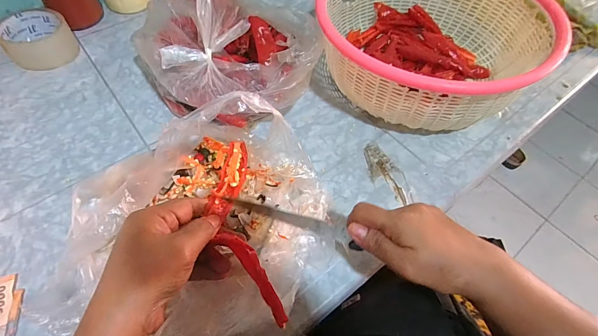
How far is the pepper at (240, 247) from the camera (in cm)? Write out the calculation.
Edge pixels: (235, 141), (280, 328)
Actual span ≈ 17.0 cm
Span in the image = √((280 - 235)² + (328 - 141)²) = 192 px
Focal length ≈ 330 px
Depth = focal length × actual span / span in the image = 330 × 17.0 / 192 = 29.2 cm
